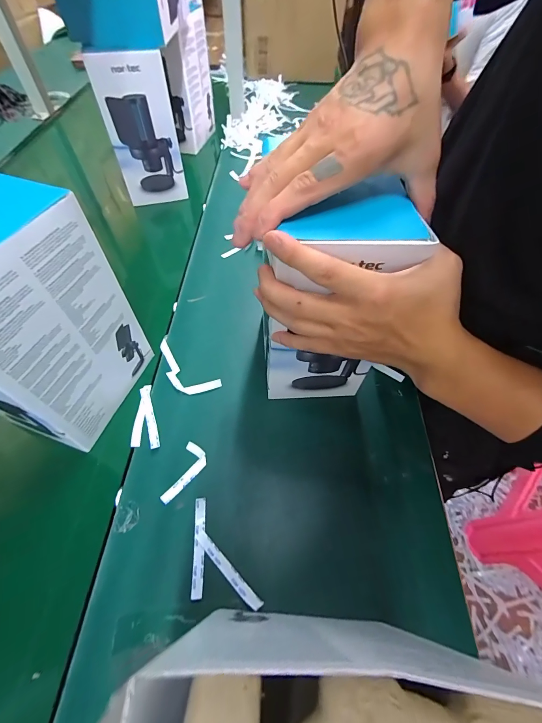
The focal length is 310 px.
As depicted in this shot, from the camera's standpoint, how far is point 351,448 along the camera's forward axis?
37.3 centimetres

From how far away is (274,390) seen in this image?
1.257 ft

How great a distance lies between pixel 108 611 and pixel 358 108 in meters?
0.43

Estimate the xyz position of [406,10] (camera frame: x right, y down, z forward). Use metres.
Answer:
(0.081, -0.210, 0.188)

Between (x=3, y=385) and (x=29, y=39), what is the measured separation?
2.03 metres

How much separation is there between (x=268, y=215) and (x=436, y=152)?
0.404 ft

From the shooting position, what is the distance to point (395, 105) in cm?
19.3

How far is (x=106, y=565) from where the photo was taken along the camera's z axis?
293 mm

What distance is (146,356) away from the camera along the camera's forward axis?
1.384 feet

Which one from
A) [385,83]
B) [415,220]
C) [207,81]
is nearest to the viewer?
[385,83]

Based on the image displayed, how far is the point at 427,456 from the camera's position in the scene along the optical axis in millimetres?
359

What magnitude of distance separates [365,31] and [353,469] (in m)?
0.37

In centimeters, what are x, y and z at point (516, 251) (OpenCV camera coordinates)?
(17.8, -7.9, 22.7)

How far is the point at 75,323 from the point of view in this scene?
11.57 inches

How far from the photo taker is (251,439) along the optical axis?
14.80 inches

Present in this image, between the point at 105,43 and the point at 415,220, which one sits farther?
the point at 105,43

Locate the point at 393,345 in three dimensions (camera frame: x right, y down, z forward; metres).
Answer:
(0.091, -0.012, 0.233)

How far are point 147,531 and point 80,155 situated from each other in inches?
91.20

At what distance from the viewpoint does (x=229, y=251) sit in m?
0.56

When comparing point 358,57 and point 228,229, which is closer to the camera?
point 358,57

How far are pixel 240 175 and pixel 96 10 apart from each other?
1.092 feet

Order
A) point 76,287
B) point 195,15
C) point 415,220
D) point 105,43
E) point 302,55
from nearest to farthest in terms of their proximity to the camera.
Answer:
1. point 415,220
2. point 76,287
3. point 105,43
4. point 195,15
5. point 302,55

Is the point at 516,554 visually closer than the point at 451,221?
No
